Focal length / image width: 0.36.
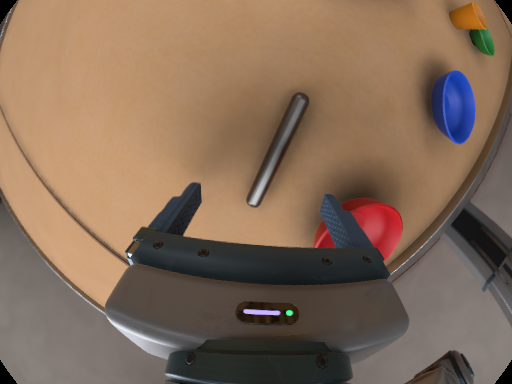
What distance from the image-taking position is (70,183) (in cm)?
19.6

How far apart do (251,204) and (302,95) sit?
0.111 metres

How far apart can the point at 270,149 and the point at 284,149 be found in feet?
0.040

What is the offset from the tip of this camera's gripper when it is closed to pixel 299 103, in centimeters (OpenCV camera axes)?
(3.0, -7.8, -2.7)

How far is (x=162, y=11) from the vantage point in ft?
0.345

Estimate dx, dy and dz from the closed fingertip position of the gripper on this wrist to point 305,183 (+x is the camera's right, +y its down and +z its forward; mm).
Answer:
(45, -14, 22)

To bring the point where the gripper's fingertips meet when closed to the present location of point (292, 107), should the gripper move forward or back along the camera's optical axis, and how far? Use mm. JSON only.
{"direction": "back", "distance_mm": 24}

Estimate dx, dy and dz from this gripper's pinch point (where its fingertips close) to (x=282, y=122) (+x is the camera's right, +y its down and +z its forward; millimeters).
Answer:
(17, -64, -16)

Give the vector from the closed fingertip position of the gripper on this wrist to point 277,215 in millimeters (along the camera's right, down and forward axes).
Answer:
(18, 21, 40)

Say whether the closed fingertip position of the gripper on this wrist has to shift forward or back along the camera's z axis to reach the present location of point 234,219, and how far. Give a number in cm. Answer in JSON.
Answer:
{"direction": "forward", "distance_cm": 4.4}

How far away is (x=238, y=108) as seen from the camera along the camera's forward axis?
15.5 centimetres

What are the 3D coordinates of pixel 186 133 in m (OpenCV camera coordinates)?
(-0.068, -0.057, 0.166)

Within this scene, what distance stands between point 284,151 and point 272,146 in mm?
11

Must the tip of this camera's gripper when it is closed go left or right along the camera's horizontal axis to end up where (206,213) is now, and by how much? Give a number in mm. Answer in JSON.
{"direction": "left", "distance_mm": 63}

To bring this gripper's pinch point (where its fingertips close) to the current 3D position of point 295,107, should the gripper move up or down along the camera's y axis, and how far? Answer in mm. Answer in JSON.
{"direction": "up", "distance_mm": 75}

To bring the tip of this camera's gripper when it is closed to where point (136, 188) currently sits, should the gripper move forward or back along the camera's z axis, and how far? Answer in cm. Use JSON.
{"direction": "forward", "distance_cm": 3.1}

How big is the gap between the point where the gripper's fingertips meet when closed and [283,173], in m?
0.037

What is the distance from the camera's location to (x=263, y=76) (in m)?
0.141

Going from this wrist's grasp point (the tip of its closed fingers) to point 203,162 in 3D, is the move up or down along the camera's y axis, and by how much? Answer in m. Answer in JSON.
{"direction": "up", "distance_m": 0.035}

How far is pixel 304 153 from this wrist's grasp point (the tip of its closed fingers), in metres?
0.060
